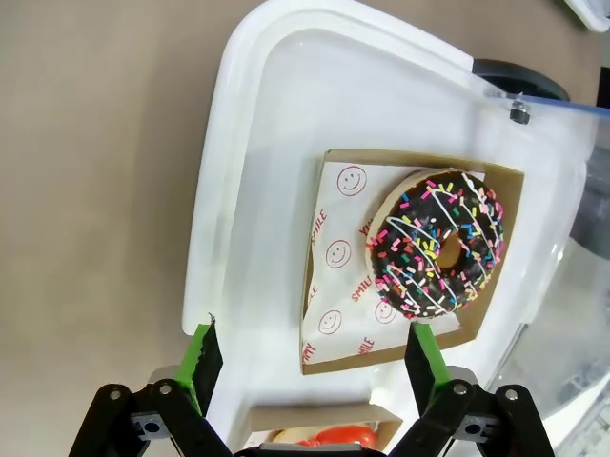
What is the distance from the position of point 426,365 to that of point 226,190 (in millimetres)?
110

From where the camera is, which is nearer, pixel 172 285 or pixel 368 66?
pixel 368 66

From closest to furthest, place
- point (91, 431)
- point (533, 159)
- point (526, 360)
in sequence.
point (91, 431)
point (533, 159)
point (526, 360)

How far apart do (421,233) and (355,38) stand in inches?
4.10

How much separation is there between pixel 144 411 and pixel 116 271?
0.11 metres

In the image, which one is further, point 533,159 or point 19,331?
point 533,159

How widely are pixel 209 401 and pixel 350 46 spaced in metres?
0.17

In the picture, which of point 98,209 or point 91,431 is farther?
point 98,209

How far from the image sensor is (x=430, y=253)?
0.585 ft

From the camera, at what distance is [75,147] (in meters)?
0.14

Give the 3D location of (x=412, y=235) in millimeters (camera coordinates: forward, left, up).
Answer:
(175, -56, 0)

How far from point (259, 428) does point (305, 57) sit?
0.23 m

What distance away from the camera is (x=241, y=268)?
7.36 inches

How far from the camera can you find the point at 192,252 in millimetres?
158

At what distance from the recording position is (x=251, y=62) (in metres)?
0.13

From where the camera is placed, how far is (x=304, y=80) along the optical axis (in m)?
0.16

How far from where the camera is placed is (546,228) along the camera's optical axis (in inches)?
10.45

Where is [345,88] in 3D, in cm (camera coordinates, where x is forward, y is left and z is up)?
(16.4, -2.0, 7.5)

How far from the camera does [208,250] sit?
15.9cm

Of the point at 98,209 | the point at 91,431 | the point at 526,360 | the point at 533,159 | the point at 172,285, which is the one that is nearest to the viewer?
the point at 91,431

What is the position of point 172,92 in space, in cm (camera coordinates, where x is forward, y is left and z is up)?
(15.0, 6.5, 7.0)

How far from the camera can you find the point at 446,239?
0.622 ft
